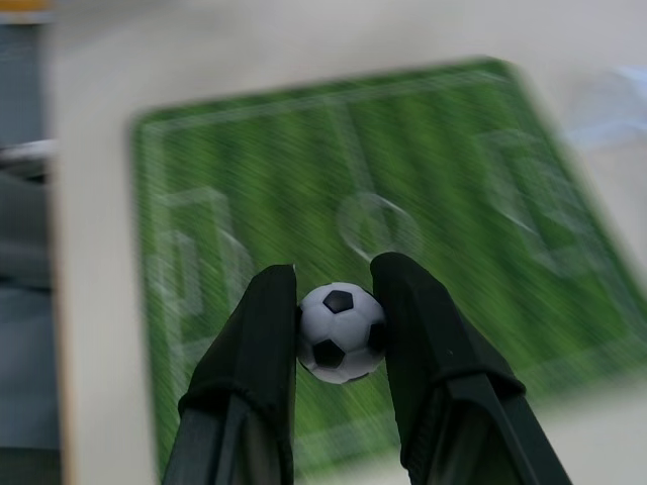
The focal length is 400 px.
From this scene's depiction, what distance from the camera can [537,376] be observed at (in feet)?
0.568

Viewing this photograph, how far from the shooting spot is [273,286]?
0.080 meters

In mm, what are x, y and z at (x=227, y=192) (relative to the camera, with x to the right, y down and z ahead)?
(-47, -26, 207)

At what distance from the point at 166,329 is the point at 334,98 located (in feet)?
0.524

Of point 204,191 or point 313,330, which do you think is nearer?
point 313,330

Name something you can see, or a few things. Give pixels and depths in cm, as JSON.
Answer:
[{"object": "soccer ball", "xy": [341, 329], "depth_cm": 8.0}]

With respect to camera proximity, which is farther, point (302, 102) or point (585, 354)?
point (302, 102)

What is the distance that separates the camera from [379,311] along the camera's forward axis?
0.276 feet

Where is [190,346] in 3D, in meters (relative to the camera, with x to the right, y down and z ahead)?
(-0.055, 0.045, 0.172)

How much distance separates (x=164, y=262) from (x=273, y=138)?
90mm

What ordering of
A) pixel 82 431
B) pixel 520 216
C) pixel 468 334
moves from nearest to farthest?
pixel 468 334, pixel 82 431, pixel 520 216

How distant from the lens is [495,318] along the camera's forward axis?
0.184 meters

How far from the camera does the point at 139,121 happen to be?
22.5cm

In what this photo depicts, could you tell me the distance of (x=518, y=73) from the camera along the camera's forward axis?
9.94 inches

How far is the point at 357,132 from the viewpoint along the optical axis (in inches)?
8.98

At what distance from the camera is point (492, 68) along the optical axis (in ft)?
0.831

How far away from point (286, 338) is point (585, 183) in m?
0.218

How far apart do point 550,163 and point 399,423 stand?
0.202 m
